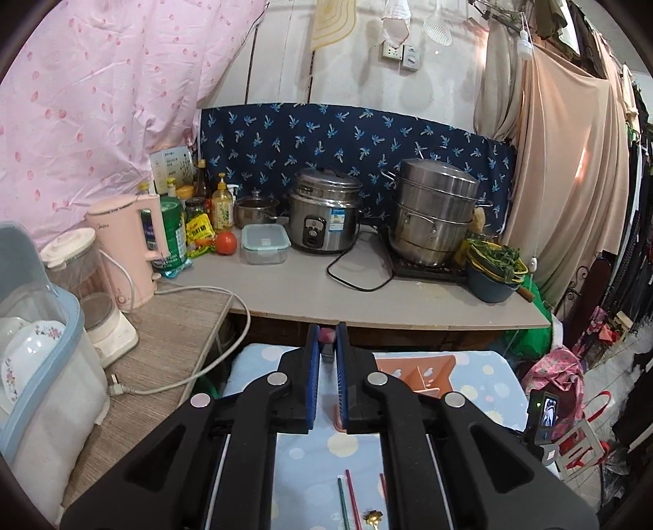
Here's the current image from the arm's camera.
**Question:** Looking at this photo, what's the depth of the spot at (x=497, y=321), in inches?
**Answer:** 24.7 in

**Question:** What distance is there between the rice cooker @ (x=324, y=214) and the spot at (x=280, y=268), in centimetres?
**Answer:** 21.4 cm

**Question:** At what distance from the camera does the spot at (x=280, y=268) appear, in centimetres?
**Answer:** 74.6 cm

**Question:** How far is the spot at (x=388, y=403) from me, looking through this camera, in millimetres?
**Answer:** 63 mm

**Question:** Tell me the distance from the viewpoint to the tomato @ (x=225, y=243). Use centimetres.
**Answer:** 75.4 cm

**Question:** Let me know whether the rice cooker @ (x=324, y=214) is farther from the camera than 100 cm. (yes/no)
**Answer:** No

